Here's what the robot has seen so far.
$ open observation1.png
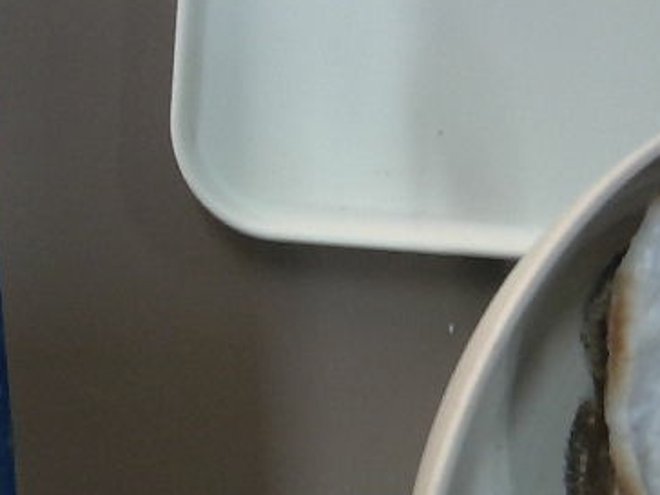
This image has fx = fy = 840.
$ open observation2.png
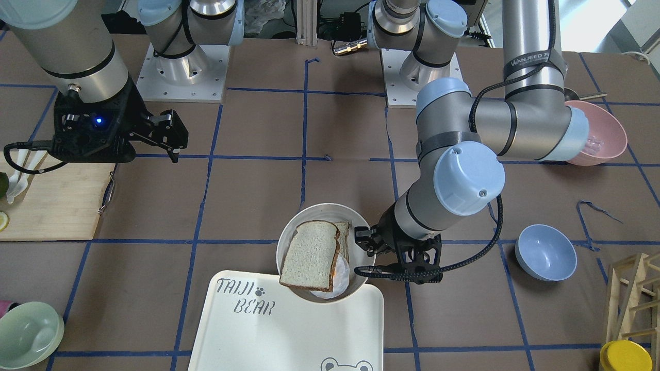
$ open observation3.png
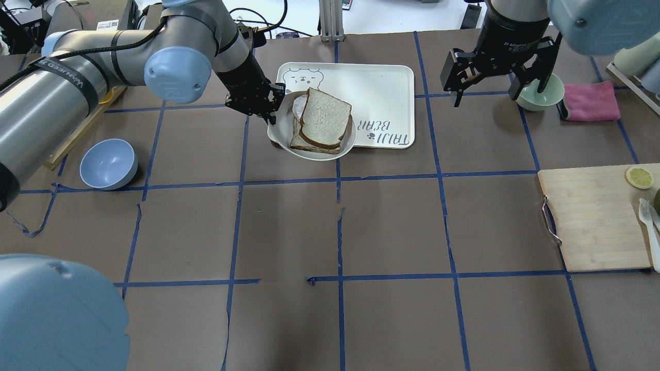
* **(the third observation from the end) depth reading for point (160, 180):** 10.7 inches
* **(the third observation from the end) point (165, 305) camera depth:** 10.9 inches
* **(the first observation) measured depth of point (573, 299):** 7.1 inches
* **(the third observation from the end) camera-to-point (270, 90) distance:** 10.6 inches
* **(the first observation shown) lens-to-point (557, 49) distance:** 11.3 inches
